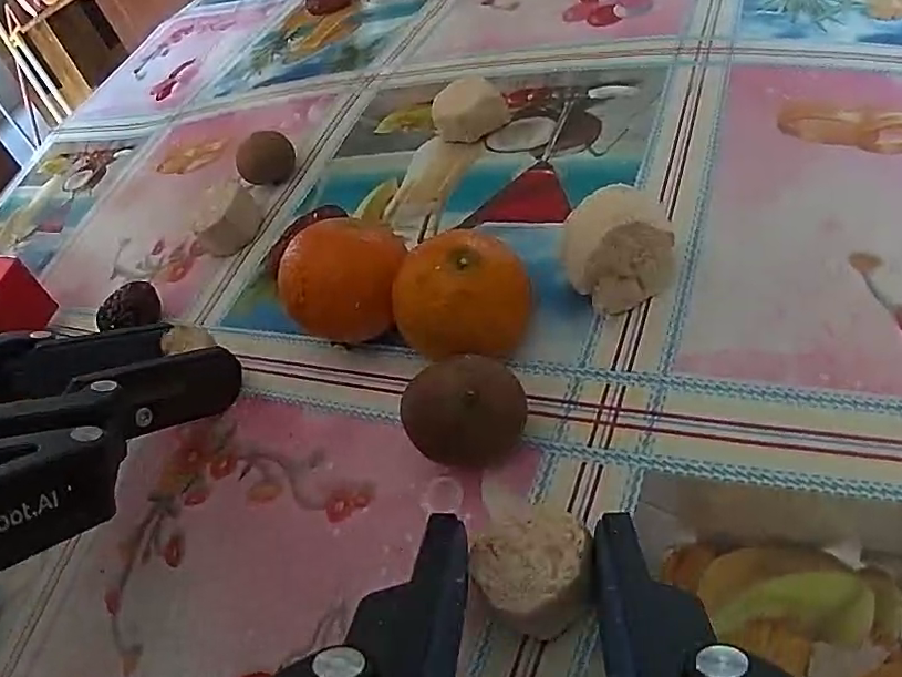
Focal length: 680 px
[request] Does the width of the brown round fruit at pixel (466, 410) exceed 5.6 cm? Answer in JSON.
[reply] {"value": false}
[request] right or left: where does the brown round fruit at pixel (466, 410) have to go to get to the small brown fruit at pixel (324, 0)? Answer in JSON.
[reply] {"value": "left"}
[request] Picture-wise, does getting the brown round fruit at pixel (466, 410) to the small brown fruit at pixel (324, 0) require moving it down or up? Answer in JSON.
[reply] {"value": "up"}
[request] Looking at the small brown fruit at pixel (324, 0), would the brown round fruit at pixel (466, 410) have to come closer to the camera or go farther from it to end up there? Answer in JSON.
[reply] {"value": "farther"}
